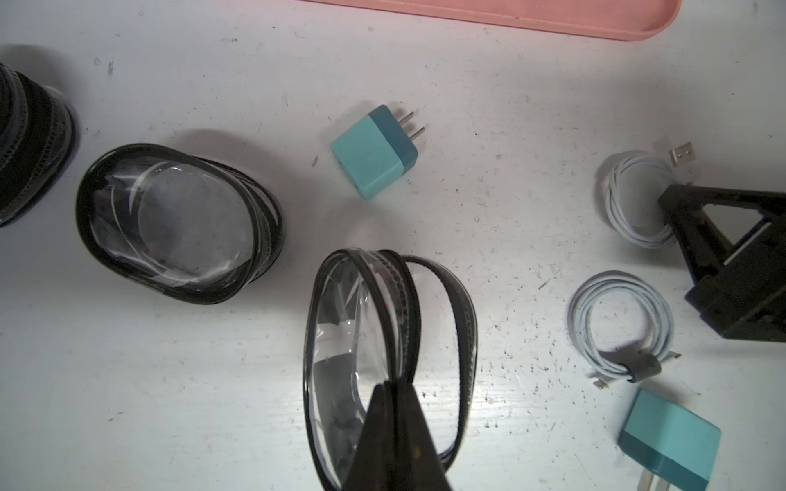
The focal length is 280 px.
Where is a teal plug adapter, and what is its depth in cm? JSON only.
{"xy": [375, 150], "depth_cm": 17.7}
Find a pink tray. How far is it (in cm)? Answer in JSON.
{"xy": [615, 19], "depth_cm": 22.2}
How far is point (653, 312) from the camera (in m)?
0.20
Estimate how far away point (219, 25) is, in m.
0.20
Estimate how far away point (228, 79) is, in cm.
20.2
